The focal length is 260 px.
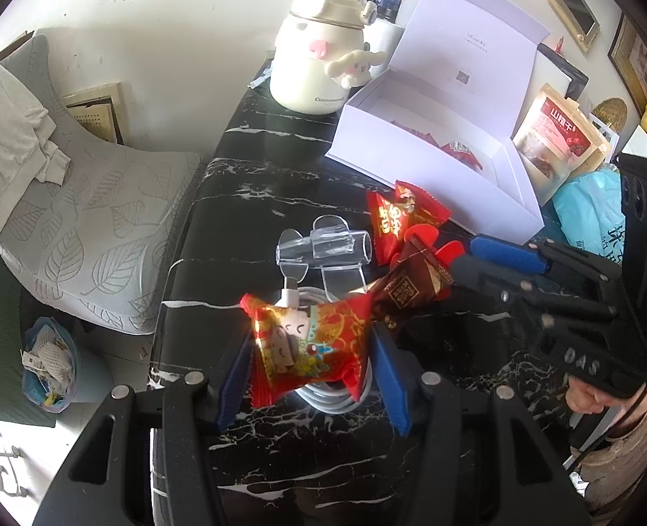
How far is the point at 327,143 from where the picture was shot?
252mm

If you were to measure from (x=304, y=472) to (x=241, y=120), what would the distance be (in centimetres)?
31.4

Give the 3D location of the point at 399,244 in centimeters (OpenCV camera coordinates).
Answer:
(5.3, -1.2, 17.6)

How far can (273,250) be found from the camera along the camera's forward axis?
17.5 centimetres

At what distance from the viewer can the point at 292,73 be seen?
22.3 cm

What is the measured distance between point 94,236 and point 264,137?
47.1 centimetres

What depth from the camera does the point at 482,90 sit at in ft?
0.950

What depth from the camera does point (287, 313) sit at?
0.103 metres

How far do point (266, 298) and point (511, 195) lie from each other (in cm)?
31.3

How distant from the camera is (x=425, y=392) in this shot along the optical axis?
0.235 ft

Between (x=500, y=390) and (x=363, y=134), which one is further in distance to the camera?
(x=363, y=134)

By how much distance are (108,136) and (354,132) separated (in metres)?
0.806

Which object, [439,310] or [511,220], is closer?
[439,310]

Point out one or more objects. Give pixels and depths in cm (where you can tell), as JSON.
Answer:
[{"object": "black marble table", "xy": [280, 452], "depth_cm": 11.3}, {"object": "coiled white cable", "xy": [335, 396]}, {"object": "waste bin", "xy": [48, 366]}, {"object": "clear plastic stand", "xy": [327, 246]}, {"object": "cream character bottle", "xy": [314, 66], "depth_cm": 21.0}, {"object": "teal bag", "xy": [588, 208]}]

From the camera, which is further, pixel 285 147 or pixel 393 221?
pixel 285 147

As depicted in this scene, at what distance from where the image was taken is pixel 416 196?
7.78 inches

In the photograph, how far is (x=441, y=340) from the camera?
16.9 centimetres

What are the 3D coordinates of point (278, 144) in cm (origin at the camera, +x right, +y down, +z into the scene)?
(-4.3, -11.6, 23.6)
